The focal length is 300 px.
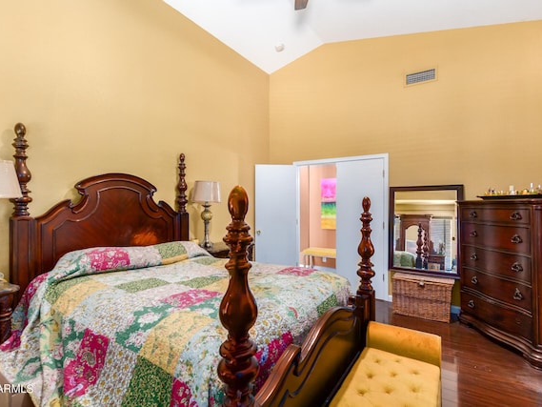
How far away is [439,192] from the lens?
3.58 metres

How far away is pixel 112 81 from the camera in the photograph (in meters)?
2.81

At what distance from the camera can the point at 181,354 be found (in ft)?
3.73

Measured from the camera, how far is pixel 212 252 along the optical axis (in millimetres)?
3376

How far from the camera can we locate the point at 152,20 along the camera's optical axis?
3.14m

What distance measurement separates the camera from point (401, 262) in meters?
3.77

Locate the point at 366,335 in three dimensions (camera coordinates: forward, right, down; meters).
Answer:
(2.05, 0.66, 0.91)

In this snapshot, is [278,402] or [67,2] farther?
[67,2]

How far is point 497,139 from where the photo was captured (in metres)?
3.29

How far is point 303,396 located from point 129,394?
761 mm

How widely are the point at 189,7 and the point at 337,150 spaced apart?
8.51ft

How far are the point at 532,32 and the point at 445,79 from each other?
87 cm

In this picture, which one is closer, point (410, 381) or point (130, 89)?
point (410, 381)

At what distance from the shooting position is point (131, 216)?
2.89 metres

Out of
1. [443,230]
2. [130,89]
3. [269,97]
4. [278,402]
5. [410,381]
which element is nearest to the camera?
[278,402]

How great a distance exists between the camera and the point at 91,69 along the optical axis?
266 cm

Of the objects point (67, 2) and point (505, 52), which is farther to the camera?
point (505, 52)

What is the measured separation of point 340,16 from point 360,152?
1712 millimetres

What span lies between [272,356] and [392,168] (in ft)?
10.9

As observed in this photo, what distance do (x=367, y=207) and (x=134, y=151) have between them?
232 centimetres

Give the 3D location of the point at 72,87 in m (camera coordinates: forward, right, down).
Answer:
(2.53, -1.70, -1.00)

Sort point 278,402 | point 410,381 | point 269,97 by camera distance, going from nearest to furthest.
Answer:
point 278,402, point 410,381, point 269,97

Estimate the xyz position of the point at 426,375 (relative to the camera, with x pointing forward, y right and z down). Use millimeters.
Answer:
(1613, 848, 936)
